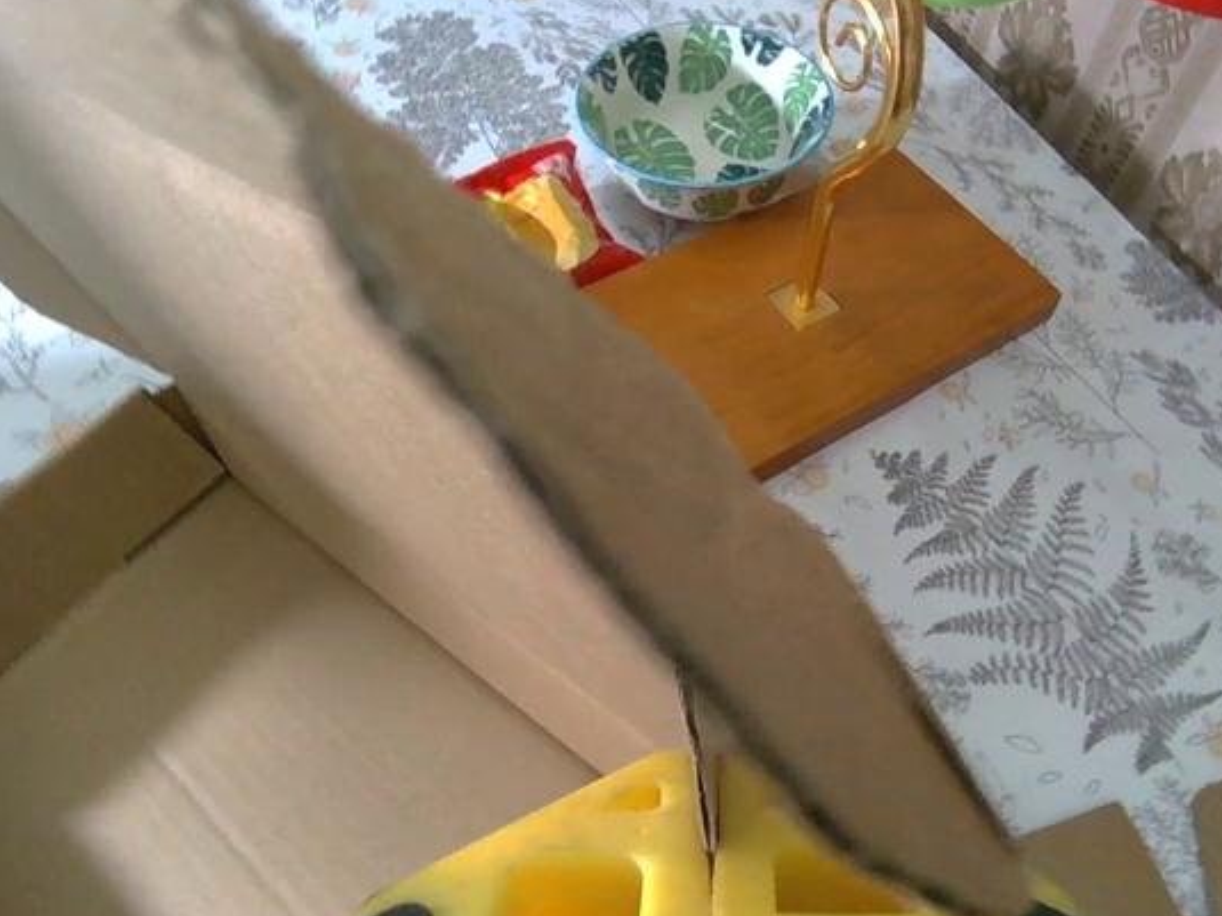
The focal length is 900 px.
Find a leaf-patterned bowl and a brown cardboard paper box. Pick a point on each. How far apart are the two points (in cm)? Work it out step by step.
Leaf-patterned bowl: pixel (702, 110), depth ~ 47.0 cm
Brown cardboard paper box: pixel (295, 647), depth ~ 31.3 cm
Offset in the image plane ~ 28.9 cm
Depth offset = 47.0 - 31.3 = 15.7 cm
Distance = sqrt(offset in the image plane**2 + depth offset**2) = sqrt(28.9**2 + 15.7**2) = 32.9 cm
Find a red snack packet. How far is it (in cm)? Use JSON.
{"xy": [556, 161], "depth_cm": 43.9}
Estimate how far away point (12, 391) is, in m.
0.387
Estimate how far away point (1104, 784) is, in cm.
31.1
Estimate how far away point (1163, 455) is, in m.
0.386
